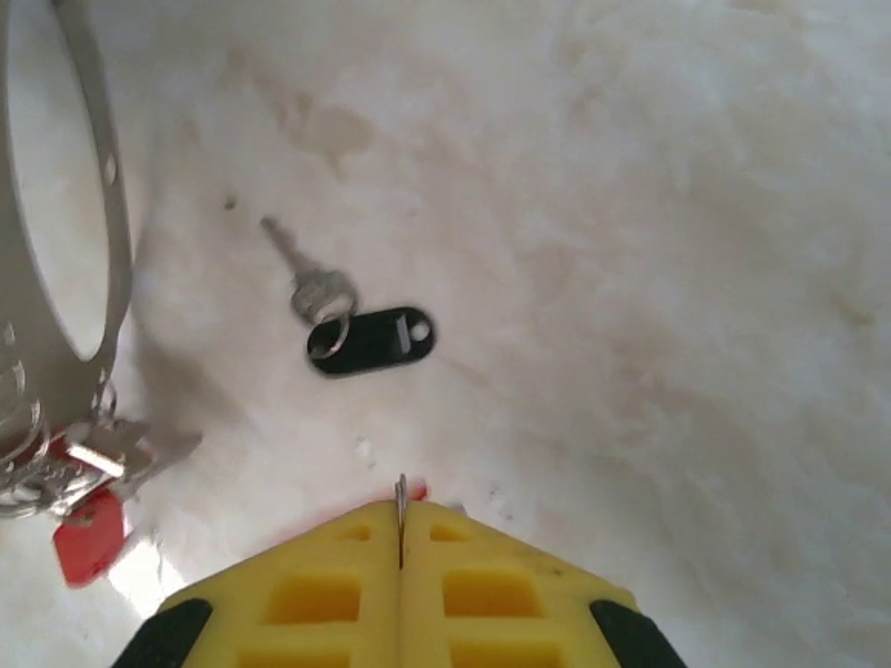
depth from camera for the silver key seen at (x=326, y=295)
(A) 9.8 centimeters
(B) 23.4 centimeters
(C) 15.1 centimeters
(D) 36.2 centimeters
(B)
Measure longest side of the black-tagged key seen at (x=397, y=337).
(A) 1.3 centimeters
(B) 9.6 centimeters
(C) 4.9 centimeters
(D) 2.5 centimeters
(C)
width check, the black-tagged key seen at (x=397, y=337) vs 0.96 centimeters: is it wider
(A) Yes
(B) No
(A)
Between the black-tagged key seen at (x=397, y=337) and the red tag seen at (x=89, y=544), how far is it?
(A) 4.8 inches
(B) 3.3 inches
(A)
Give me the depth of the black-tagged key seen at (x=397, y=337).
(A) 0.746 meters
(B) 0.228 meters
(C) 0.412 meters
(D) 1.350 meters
(B)
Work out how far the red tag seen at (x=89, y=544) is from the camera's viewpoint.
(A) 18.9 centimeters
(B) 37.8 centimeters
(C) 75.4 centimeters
(A)
